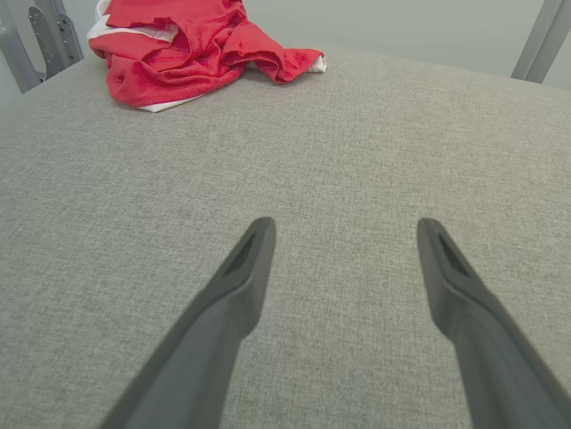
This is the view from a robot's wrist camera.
Seen from the camera, the spot at (333, 428) lies at a depth of 135 millimetres.
Between the spot at (77, 38) and the spot at (513, 335), the distance is 927 millimetres.
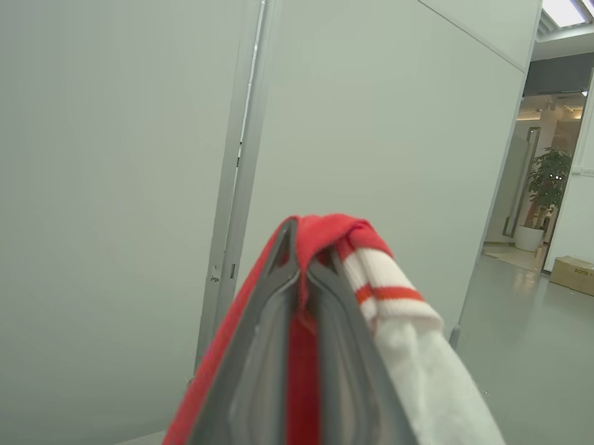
Seen from the camera, the spot at (182, 128) lies at a depth of 496 millimetres.
Between the spot at (253, 71) and the spot at (159, 171), the distance is 243 millimetres.
